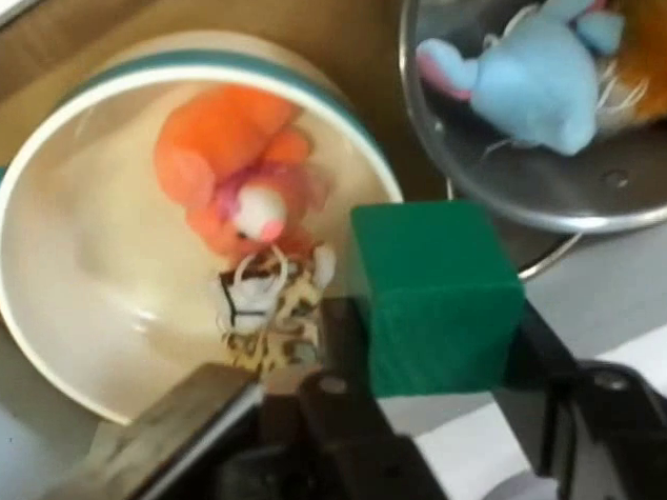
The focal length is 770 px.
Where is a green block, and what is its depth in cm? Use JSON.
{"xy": [440, 299], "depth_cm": 14.5}
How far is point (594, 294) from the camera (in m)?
0.231
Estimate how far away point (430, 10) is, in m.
0.239
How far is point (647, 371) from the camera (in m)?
0.207
